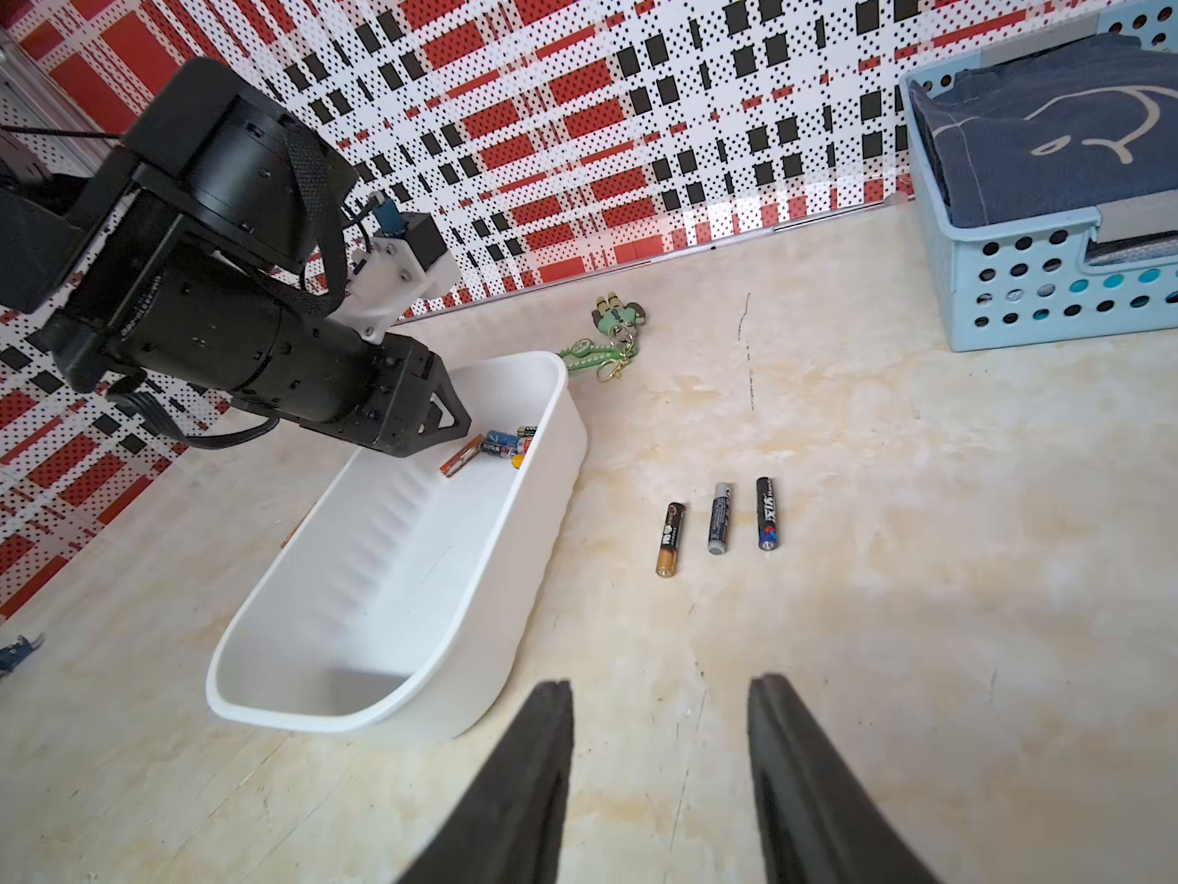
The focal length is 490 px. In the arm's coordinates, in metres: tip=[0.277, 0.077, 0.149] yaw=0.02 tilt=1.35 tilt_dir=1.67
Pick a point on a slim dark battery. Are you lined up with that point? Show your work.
Slim dark battery: pixel (764, 483)
Spot straight below the gripper: (779, 883)
Gap right in the image ≈ 0.025 m (measured in the arm's xy plane; from this camera angle, the point appears left of the landing spot)
Gap up in the image ≈ 0.167 m
Image right, in the arm's axes = (cos(yaw), sin(yaw)) = (cos(0.02), sin(0.02)) = (1.000, 0.020)
Image up, in the arm's axes = (-sin(yaw), cos(yaw)) = (-0.020, 1.000)
Move = gap right · image right + gap up · image up = 0.025 · (1.000, 0.020) + 0.167 · (-0.020, 1.000) = (0.022, 0.168) m
Target = tip + move = (0.277, 0.077) + (0.022, 0.168) = (0.299, 0.245) m
Length of the move = √(0.022² + 0.168²) = 0.169 m
Lined up (within 0.02 m)? 0.169 ≥ 0.02, so no
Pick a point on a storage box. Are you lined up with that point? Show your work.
Storage box: pixel (1020, 283)
Spot straight below the gripper: (779, 883)
Gap right in the image ≈ 0.186 m
Gap up in the image ≈ 0.223 m
Image right, in the arm's axes = (cos(yaw), sin(yaw)) = (cos(0.02), sin(0.02)) = (1.000, 0.020)
Image up, in the arm's axes = (-sin(yaw), cos(yaw)) = (-0.020, 1.000)
Move = gap right · image right + gap up · image up = 0.186 · (1.000, 0.020) + 0.223 · (-0.020, 1.000) = (0.182, 0.227) m
Target = tip + move = (0.277, 0.077) + (0.182, 0.227) = (0.459, 0.304) m
Length of the move = √(0.182² + 0.227²) = 0.291 m
Lined up (within 0.02 m)? 0.291 ≥ 0.02, so no
